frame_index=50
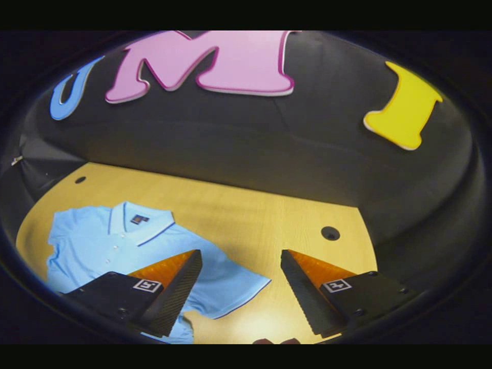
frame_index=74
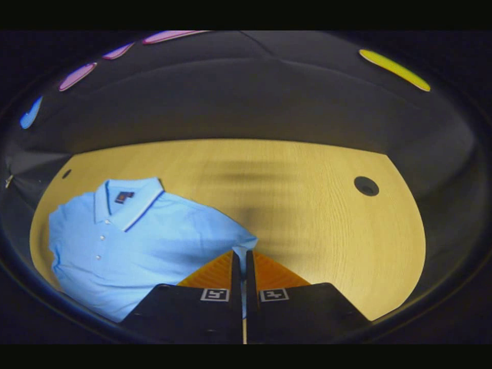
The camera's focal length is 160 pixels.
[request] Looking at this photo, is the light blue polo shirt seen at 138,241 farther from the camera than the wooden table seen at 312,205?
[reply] no
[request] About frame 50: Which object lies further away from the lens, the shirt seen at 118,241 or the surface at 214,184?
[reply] the surface at 214,184
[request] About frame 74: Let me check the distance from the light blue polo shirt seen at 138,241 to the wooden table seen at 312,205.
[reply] ~295mm
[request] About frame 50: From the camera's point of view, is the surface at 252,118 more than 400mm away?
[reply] no
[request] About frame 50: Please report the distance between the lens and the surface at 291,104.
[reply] ~243mm
